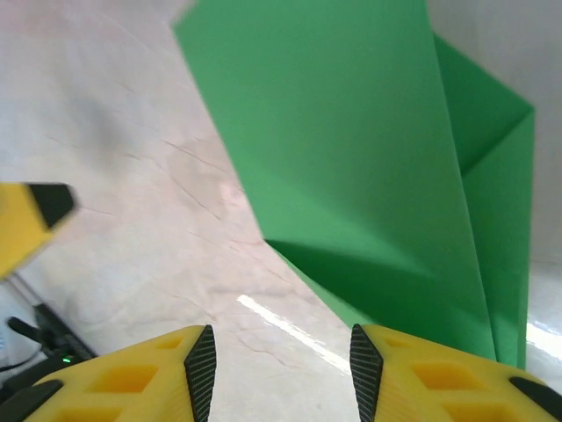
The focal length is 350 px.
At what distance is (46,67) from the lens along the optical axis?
24.8 cm

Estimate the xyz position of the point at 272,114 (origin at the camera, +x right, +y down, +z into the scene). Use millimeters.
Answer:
(-1, -35, 123)

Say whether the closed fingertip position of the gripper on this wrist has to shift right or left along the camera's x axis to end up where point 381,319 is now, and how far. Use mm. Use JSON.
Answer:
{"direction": "right", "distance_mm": 36}

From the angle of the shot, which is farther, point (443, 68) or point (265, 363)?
point (265, 363)

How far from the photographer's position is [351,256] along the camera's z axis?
0.121 metres

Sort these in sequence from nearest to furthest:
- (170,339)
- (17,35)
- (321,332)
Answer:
(170,339) < (321,332) < (17,35)

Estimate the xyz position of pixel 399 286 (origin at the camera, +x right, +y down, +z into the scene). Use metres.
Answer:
(0.040, 0.024, 0.113)

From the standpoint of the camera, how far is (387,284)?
11.5cm

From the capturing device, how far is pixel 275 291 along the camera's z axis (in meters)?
0.172

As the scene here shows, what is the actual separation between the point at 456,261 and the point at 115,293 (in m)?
0.267

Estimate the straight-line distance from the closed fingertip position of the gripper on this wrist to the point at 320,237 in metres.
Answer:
0.046

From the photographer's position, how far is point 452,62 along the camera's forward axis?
0.098 meters

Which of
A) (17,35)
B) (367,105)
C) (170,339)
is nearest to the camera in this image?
(170,339)

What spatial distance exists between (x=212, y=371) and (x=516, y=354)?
0.095m

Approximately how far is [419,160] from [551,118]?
35mm

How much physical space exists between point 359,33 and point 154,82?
0.125 m

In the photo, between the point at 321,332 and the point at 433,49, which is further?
the point at 321,332

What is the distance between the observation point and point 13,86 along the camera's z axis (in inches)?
11.47

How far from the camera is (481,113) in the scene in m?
0.096

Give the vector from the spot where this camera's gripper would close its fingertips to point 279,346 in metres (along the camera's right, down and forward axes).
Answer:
(0.000, 0.036, 0.089)

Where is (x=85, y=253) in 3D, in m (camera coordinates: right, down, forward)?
(-0.166, 0.036, 0.298)

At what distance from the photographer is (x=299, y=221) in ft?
0.435

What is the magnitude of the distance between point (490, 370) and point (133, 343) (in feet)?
0.949

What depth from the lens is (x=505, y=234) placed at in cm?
9.8

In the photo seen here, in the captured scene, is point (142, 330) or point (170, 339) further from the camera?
point (142, 330)

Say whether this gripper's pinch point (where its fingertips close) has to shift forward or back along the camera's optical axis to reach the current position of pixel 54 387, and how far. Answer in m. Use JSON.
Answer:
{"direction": "back", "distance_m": 0.031}

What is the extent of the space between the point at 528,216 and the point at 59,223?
208mm
